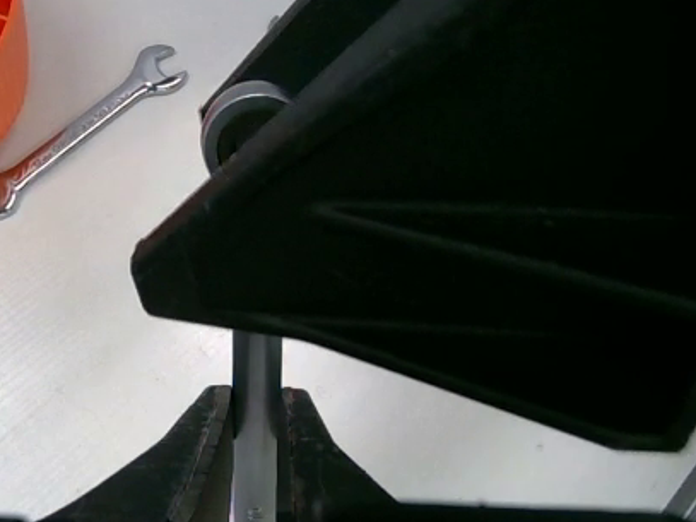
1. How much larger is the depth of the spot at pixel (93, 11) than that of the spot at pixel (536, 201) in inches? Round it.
12
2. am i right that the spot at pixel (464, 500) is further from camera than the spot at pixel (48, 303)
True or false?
true
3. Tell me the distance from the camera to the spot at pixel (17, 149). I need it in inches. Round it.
14
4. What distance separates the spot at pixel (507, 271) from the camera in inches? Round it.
3
